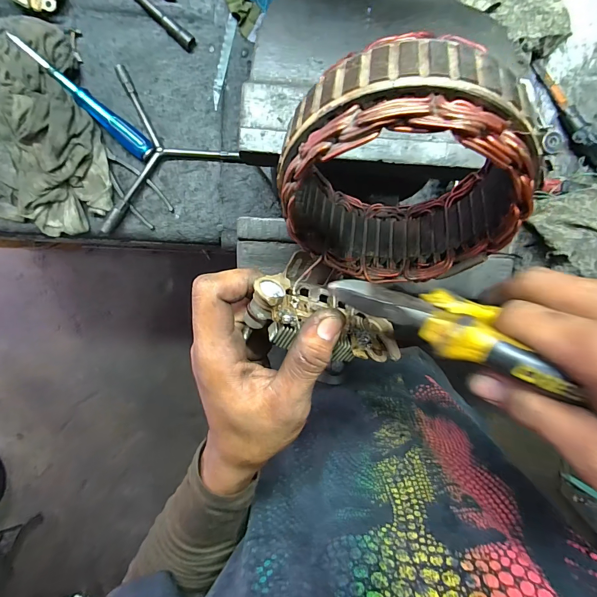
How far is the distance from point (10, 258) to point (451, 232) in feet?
5.29

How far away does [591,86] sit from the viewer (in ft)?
1.55

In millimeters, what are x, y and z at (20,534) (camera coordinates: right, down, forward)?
(-1205, 1023, 1521)

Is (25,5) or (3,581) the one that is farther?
(3,581)

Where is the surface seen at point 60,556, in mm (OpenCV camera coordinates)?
(-1021, 1106, 1502)

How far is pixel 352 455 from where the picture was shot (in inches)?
12.94

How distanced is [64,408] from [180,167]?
137.5cm

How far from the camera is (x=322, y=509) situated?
0.28m

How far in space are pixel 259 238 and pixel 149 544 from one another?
0.29 meters

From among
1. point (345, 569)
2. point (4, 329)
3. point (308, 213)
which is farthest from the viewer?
point (4, 329)

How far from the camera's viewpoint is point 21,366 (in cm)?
139.1

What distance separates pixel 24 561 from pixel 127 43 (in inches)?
80.61

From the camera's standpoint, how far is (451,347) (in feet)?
0.53

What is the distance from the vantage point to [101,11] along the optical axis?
45.9cm

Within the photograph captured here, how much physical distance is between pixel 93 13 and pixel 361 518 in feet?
2.14

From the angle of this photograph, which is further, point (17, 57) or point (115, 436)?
point (115, 436)

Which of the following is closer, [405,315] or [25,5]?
[405,315]

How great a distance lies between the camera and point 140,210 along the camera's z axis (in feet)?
1.62

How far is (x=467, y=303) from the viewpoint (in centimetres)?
18.6

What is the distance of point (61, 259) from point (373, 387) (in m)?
1.36

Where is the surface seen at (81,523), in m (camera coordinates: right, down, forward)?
(-0.935, 0.968, 1.509)

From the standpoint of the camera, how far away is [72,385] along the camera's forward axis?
141.0 cm

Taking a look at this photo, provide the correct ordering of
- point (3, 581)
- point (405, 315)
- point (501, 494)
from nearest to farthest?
point (405, 315) → point (501, 494) → point (3, 581)
